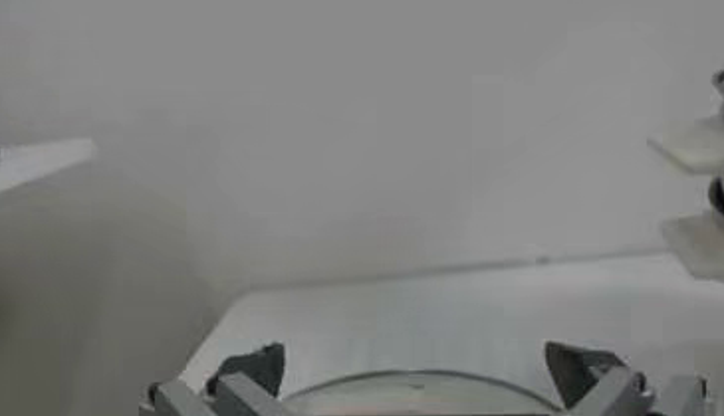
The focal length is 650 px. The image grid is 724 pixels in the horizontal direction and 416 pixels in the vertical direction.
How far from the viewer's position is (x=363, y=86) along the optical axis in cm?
68.9

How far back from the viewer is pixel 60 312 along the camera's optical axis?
80.3 centimetres

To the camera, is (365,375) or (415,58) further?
(415,58)

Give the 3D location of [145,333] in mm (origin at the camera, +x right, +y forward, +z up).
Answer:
(-261, 799, -152)

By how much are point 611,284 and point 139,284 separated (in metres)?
0.53

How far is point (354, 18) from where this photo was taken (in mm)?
671

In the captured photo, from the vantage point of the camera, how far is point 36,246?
783 millimetres

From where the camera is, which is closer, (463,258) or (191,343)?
(463,258)

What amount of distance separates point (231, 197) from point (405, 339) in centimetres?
27.2

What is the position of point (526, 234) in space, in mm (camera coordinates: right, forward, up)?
(182, 713, -29)

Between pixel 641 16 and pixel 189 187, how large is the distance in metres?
0.51

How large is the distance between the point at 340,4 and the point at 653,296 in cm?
42.0

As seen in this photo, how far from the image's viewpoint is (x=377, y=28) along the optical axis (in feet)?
2.20

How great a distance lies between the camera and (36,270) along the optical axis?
0.79 metres

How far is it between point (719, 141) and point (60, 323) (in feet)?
2.47

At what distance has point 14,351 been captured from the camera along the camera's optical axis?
2.708ft

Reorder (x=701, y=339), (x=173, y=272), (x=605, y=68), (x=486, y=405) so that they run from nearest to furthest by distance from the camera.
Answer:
(x=486, y=405) → (x=701, y=339) → (x=605, y=68) → (x=173, y=272)

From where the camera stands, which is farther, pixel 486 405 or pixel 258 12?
pixel 258 12

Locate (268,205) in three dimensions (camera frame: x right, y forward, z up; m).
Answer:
(-0.104, 0.737, 0.003)

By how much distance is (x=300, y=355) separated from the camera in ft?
1.94

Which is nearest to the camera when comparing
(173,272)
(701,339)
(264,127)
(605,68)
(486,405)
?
(486,405)

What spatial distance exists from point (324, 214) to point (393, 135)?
11.9 cm

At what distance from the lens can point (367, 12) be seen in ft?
2.19
